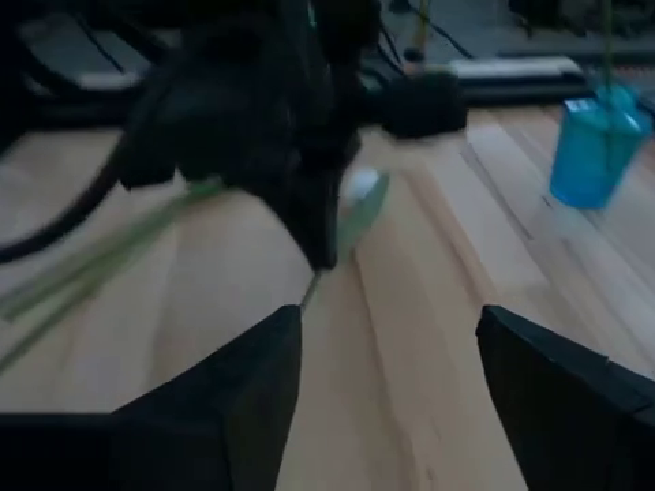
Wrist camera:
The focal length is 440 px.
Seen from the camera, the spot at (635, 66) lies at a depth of 3071 mm.
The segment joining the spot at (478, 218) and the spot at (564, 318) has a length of 116 mm.
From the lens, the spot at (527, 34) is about 3708 mm away.
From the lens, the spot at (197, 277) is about 325 mm away.
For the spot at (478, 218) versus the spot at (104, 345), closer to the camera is the spot at (104, 345).
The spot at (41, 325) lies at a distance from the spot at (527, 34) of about 4334 mm.
